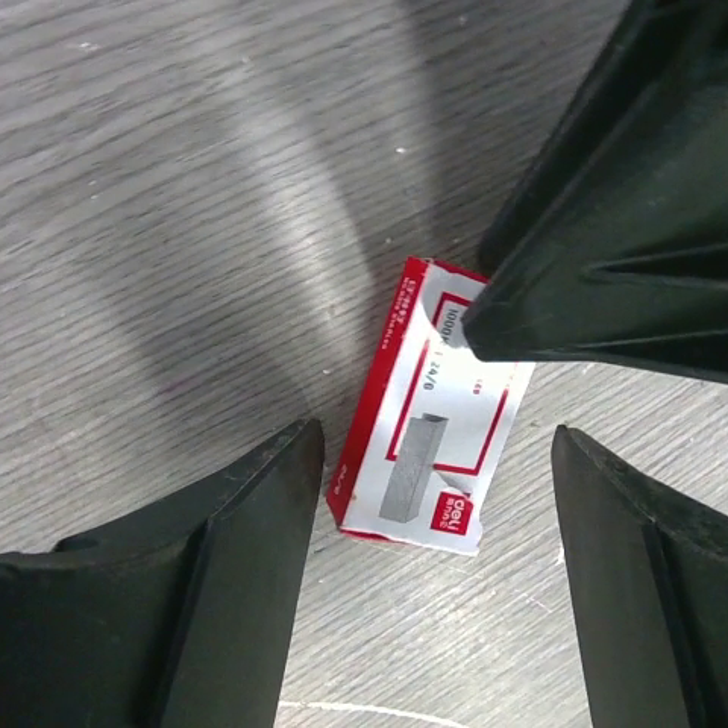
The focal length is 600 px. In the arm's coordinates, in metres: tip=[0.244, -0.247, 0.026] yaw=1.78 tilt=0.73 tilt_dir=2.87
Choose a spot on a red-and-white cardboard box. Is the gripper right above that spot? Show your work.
Red-and-white cardboard box: pixel (437, 408)
Going straight down, the gripper lands at: (434, 434)
Offset right in the picture ≈ 0.000 m
Offset up in the picture ≈ 0.008 m
Picture right, in the arm's axes = (cos(yaw), sin(yaw)) = (cos(1.78), sin(1.78)) = (-0.208, 0.978)
Picture up, in the arm's axes = (-sin(yaw), cos(yaw)) = (-0.978, -0.208)
Move = offset right × picture right + offset up × picture up = 0.000 × (-0.208, 0.978) + 0.008 × (-0.978, -0.208) = (-0.008, -0.002) m
Target = tip + move = (0.244, -0.247) + (-0.008, -0.002) = (0.236, -0.249) m
Length of the move = √((-0.008)² + (-0.002)²) = 0.008 m
Lined up (within 0.02 m)? 0.008 < 0.02, so yes
